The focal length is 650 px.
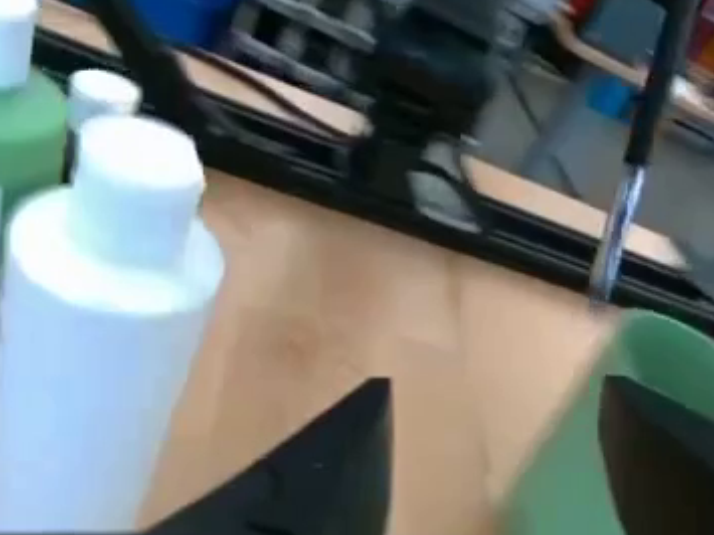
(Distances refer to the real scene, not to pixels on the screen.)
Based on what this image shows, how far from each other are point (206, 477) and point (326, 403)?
0.08 meters

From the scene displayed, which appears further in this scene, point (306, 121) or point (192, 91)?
point (306, 121)

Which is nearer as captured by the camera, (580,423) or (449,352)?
(580,423)

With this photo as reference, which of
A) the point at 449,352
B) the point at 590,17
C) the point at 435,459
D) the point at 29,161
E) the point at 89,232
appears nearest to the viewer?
the point at 89,232

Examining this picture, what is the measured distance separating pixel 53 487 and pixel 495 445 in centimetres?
23.6

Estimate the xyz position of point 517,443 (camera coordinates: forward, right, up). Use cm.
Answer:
(36.5, 9.3, -10.1)

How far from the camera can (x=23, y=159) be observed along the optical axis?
18.6 centimetres

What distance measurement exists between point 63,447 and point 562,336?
14.61 inches

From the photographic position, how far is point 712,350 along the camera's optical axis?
27.4cm

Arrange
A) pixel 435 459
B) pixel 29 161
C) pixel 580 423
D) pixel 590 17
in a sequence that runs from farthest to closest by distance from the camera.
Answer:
pixel 590 17 → pixel 435 459 → pixel 580 423 → pixel 29 161

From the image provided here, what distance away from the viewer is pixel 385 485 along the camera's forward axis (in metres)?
0.09

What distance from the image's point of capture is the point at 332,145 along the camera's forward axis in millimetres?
500

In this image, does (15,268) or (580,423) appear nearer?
(15,268)

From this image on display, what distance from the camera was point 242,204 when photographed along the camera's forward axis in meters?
0.44

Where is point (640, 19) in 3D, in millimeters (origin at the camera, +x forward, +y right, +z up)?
(1848, 831, 728)

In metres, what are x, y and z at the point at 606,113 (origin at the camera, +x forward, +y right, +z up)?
(3.844, 1.516, 0.934)

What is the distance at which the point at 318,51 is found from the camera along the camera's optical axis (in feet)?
6.58

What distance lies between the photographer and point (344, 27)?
1.96 meters

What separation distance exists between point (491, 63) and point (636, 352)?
233 mm

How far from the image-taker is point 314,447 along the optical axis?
78mm

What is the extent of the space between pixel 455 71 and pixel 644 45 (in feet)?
5.80

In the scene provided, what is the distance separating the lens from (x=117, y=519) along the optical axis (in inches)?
8.45

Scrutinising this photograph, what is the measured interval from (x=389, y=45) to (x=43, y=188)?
0.897 ft
